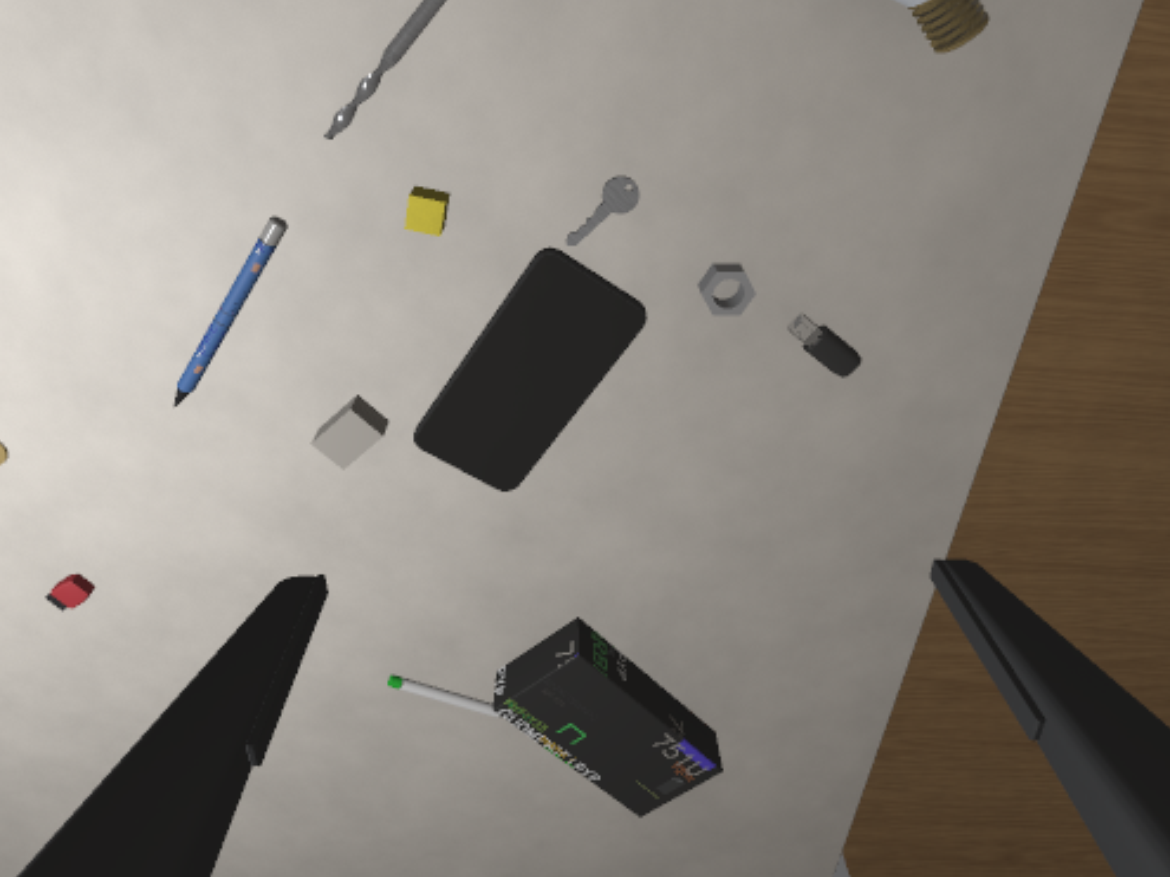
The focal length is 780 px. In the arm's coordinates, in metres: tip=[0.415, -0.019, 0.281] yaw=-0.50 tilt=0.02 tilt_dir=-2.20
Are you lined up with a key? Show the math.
Key: at (611, 204)
Going straight down, the gripper lands at: (589, 173)
Offset right in the image ≈ 0.012 m
Offset up in the image ≈ -0.015 m
Image right, in the arm's axes = (cos(yaw), sin(yaw)) = (cos(-0.50), sin(-0.50)) = (0.878, -0.479)
Image up, in the arm's axes = (-sin(yaw), cos(yaw)) = (0.479, 0.878)
Move = offset right × image right + offset up × image up = 0.012 × (0.878, -0.479) + (-0.015) × (0.479, 0.878) = (0.003, -0.019) m
New position = tip + move = (0.415, -0.019) + (0.003, -0.019) = (0.418, -0.038) m
Length of the move = √(0.003² + (-0.019)²) = 0.019 m
Lined up (within 0.02 m)? 0.019 < 0.02, so yes
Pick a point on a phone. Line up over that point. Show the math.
Phone: at (530, 369)
Going straight down, the gripper lands at: (589, 173)
Offset right in the image ≈ -0.034 m
Offset up in the image ≈ -0.110 m
Image right, in the arm's axes = (cos(yaw), sin(yaw)) = (cos(-0.50), sin(-0.50)) = (0.878, -0.479)
Image up, in the arm's axes = (-sin(yaw), cos(yaw)) = (0.479, 0.878)
Move = offset right × image right + offset up × image up = -0.034 × (0.878, -0.479) + (-0.110) × (0.479, 0.878) = (-0.083, -0.080) m
New position = tip + move = (0.415, -0.019) + (-0.083, -0.080) = (0.332, -0.099) m
Length of the move = √((-0.083)² + (-0.080)²) = 0.115 m
Lined up already (within 0.02 m)? 0.115 ≥ 0.02, so no
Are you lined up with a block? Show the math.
Block: at (351, 431)
Going straight down, the gripper lands at: (589, 173)
Offset right in the image ≈ -0.137 m
Offset up in the image ≈ -0.142 m
Image right, in the arm's axes = (cos(yaw), sin(yaw)) = (cos(-0.50), sin(-0.50)) = (0.878, -0.479)
Image up, in the arm's axes = (-sin(yaw), cos(yaw)) = (0.479, 0.878)
Move = offset right × image right + offset up × image up = -0.137 × (0.878, -0.479) + (-0.142) × (0.479, 0.878) = (-0.188, -0.059) m
New position = tip + move = (0.415, -0.019) + (-0.188, -0.059) = (0.227, -0.078) m
Length of the move = √((-0.188)² + (-0.059)²) = 0.197 m
Lined up (within 0.02 m)? 0.197 ≥ 0.02, so no
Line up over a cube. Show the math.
Cube: at (426, 211)
Going straight down, the gripper lands at: (589, 173)
Offset right in the image ≈ -0.081 m
Offset up in the image ≈ -0.014 m
Image right, in the arm's axes = (cos(yaw), sin(yaw)) = (cos(-0.50), sin(-0.50)) = (0.878, -0.479)
Image up, in the arm's axes = (-sin(yaw), cos(yaw)) = (0.479, 0.878)
Move = offset right × image right + offset up × image up = -0.081 × (0.878, -0.479) + (-0.014) × (0.479, 0.878) = (-0.078, 0.027) m
New position = tip + move = (0.415, -0.019) + (-0.078, 0.027) = (0.337, 0.008) m
Length of the move = √((-0.078)² + 0.027²) = 0.083 m
Lined up already (within 0.02 m)? 0.083 ≥ 0.02, so no
